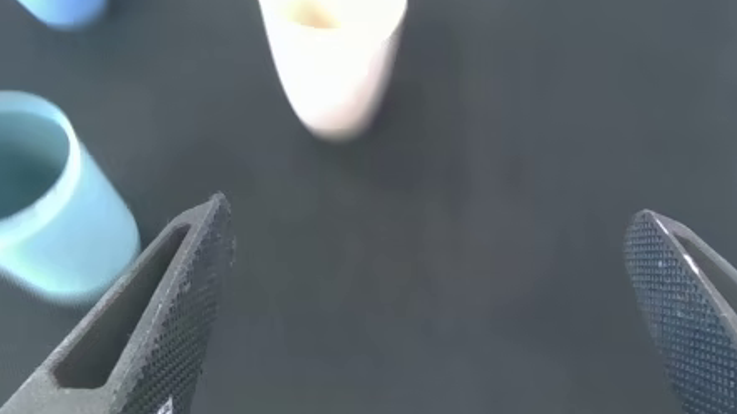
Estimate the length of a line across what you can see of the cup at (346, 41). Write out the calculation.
True span ~ 7.0 cm
Edge pixels: (269, 41), (396, 41)
Span in the image = 396 - 269 = 127 px
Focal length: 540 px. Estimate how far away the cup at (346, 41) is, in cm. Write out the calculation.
Depth = focal length * true span / span in the image = 540 * 7.0 / 127 = 29.8 cm
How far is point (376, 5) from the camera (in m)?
0.315
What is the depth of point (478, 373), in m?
0.316
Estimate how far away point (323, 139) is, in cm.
37.3
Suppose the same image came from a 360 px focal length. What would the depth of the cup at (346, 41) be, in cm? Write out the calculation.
Depth = focal length * true span / span in the image = 360 * 7.0 / 127 = 19.8 cm
